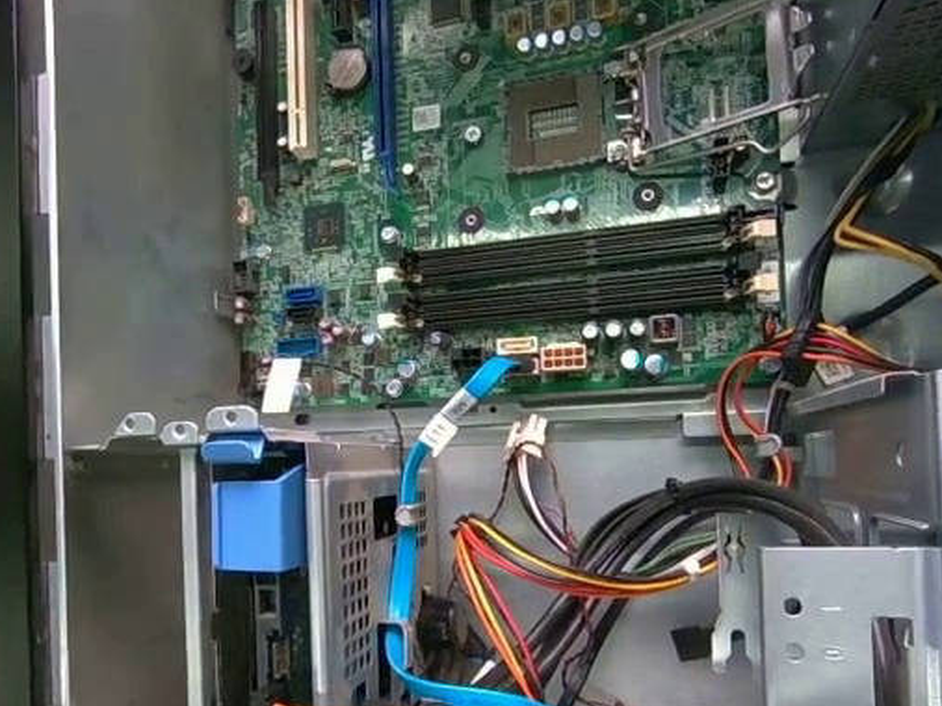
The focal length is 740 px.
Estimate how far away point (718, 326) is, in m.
0.30
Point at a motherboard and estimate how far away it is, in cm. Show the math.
Location: (461, 190)
Opposite edges: (238, 201), (777, 201)
Span in pixels = 777 - 238 = 539 px
Real span ≈ 24.8 cm
Depth = focal length × real span / span in pixels = 740 × 24.8 / 539 = 34.0 cm
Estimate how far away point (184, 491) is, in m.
0.23
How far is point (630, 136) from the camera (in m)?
0.31
